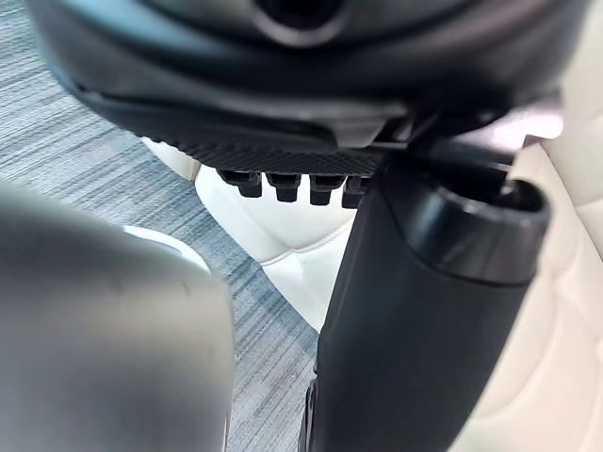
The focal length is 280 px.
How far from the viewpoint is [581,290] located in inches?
19.09

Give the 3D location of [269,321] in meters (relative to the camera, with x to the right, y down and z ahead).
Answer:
(-0.097, 0.177, 0.620)

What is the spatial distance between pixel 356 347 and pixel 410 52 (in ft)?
0.18

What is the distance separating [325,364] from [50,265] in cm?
14.3

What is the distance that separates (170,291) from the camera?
10.4 centimetres

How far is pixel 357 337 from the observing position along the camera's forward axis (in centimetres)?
6.1

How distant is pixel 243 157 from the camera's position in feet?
0.22

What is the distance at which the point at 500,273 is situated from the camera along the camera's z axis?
0.05m

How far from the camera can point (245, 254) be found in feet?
2.06

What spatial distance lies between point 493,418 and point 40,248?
57.3 cm

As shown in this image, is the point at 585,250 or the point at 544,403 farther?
the point at 585,250

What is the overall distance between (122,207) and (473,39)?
630mm

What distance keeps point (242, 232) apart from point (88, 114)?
0.39 metres

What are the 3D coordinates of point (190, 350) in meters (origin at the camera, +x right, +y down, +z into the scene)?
(-0.039, 0.035, 0.089)

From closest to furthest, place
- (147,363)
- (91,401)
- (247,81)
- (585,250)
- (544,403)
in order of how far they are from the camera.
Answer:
(247,81) < (147,363) < (91,401) < (544,403) < (585,250)

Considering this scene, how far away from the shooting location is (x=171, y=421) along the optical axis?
0.09 meters

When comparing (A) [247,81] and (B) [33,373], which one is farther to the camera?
(B) [33,373]

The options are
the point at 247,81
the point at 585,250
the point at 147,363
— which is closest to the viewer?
the point at 247,81

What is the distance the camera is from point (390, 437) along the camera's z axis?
61 mm

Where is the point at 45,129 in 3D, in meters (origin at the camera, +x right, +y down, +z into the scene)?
(-0.487, -0.205, 0.502)

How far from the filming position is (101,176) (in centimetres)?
52.9

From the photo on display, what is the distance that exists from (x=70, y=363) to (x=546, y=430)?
0.59 meters

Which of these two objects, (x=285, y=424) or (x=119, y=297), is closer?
(x=119, y=297)
